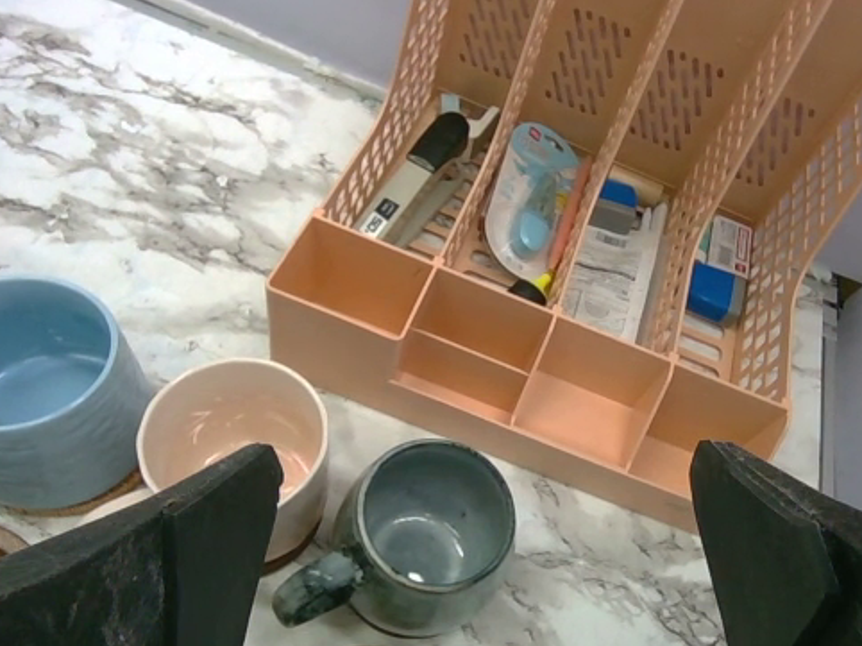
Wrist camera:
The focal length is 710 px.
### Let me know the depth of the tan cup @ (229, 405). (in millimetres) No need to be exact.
381 mm

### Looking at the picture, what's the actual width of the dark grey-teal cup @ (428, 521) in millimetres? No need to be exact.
86 mm

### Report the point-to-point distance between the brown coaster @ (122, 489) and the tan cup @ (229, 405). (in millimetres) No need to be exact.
85 mm

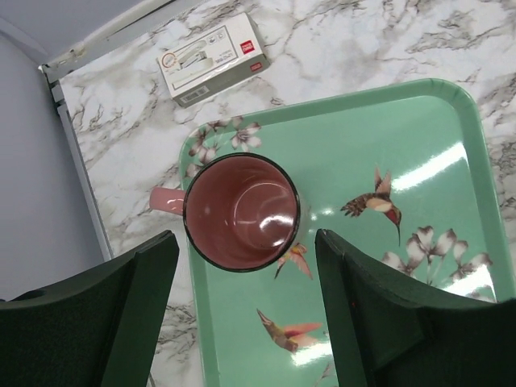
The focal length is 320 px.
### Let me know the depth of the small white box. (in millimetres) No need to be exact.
335 mm

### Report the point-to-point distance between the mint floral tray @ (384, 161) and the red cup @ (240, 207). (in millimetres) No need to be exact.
157 mm

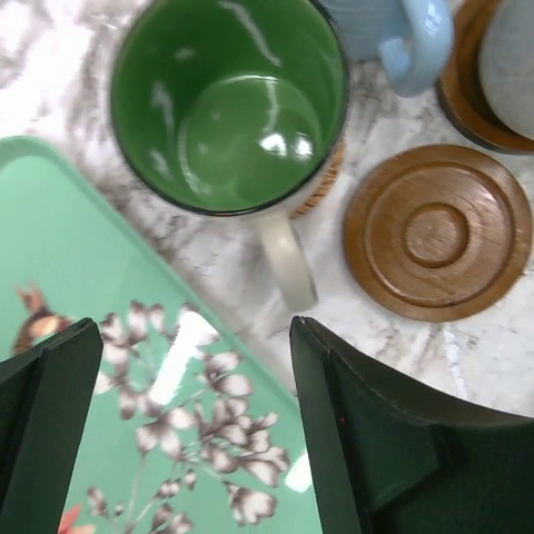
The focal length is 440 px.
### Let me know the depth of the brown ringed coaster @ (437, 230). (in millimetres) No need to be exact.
270 mm

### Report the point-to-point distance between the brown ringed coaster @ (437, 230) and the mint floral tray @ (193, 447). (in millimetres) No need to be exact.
217 mm

